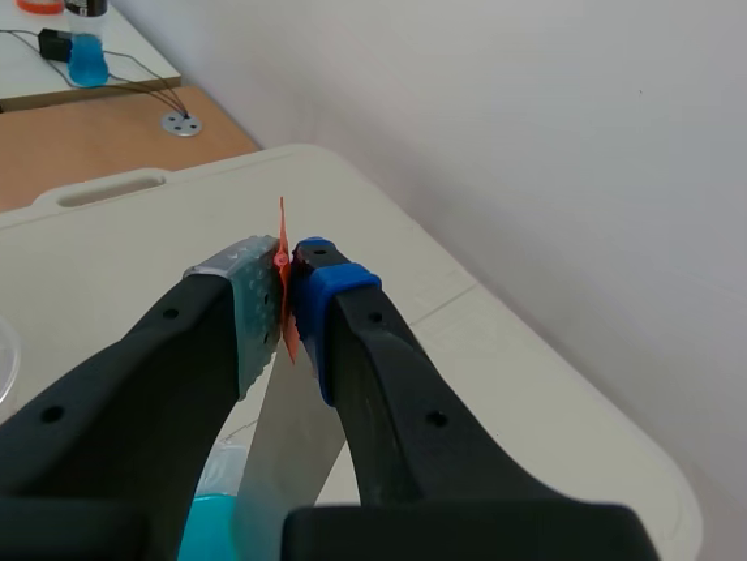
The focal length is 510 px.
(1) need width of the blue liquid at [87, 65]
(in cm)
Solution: 6.0 cm wide.
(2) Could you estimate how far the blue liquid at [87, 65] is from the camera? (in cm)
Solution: It's about 91.7 cm away.
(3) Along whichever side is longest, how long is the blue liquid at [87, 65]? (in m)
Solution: Somewhere around 0.090 m.
